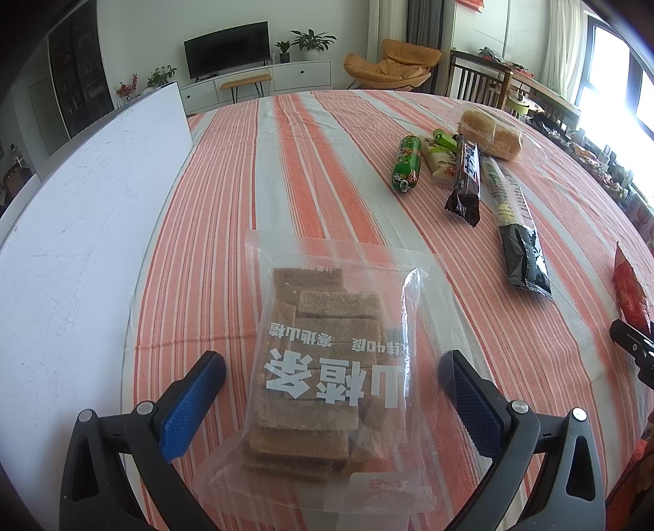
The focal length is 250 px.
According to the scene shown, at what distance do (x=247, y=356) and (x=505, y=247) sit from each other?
0.176m

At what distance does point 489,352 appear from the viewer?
11.1 centimetres

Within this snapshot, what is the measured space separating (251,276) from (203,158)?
19.7cm

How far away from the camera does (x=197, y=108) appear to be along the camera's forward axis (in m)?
1.859

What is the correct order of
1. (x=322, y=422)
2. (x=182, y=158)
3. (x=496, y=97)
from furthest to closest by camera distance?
(x=496, y=97) > (x=182, y=158) > (x=322, y=422)

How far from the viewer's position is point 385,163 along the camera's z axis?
8.54 inches

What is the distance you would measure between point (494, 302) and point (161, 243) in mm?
235

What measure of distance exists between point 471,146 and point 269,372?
9.36 inches

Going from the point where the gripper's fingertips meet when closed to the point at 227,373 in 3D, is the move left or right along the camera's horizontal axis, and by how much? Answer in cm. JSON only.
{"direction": "left", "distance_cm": 5.0}

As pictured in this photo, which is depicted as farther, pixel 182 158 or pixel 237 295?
pixel 182 158

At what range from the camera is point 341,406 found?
76 mm

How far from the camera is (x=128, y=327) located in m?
0.119

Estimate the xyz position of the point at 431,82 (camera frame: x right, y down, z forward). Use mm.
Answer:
(984, -1934, 1735)

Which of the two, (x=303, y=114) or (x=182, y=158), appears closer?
(x=182, y=158)

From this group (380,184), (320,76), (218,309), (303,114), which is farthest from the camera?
(320,76)

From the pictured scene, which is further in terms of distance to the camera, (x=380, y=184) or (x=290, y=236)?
(x=380, y=184)

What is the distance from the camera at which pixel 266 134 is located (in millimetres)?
266

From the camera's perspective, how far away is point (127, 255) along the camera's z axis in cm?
13.0

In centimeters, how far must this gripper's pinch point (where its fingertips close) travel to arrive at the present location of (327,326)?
3.9

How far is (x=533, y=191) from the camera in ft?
0.690

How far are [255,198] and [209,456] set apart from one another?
0.176 metres

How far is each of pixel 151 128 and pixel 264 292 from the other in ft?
0.635

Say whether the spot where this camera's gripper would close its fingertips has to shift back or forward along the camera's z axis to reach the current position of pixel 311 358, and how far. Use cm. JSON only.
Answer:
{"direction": "back", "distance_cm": 4.4}

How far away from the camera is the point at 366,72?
137.3 centimetres

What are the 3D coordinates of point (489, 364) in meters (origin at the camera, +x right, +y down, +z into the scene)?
(0.083, 0.044, 0.107)

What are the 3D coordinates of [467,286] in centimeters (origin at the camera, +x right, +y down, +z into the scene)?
(8.3, 0.3, 13.6)

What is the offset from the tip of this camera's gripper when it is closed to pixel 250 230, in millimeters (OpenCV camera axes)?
(-54, -69, 33)
